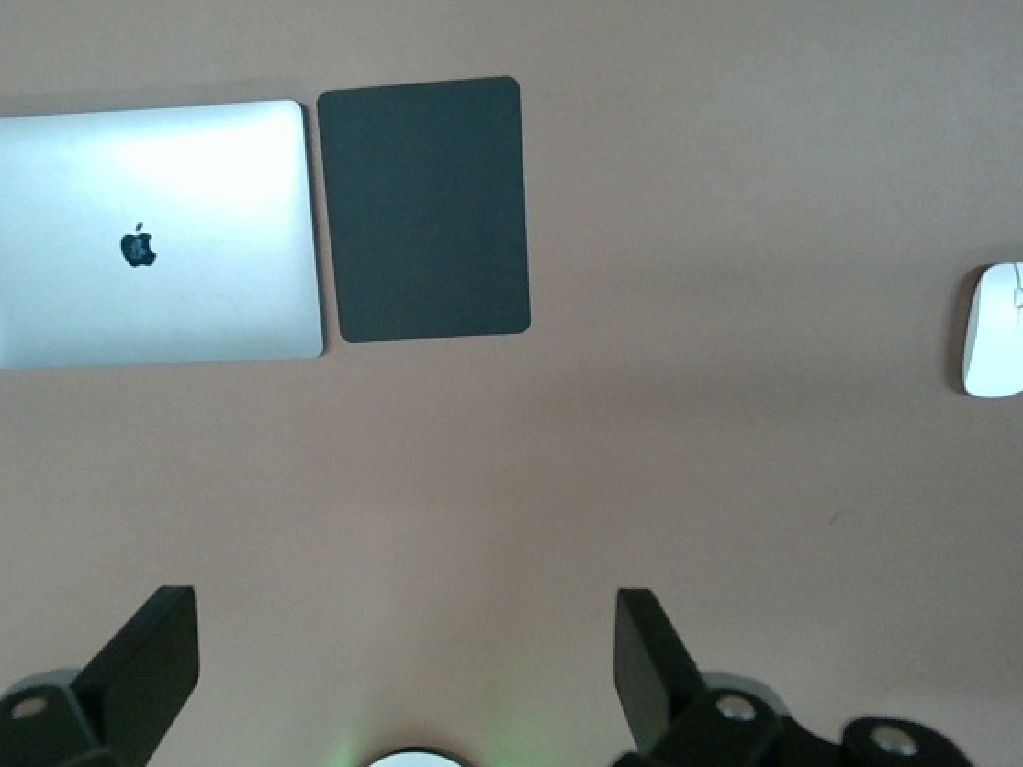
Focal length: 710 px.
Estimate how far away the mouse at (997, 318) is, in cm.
59.2
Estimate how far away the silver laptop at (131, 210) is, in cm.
59.7
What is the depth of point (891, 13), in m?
0.54
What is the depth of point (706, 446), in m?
0.63
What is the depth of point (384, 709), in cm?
70.5
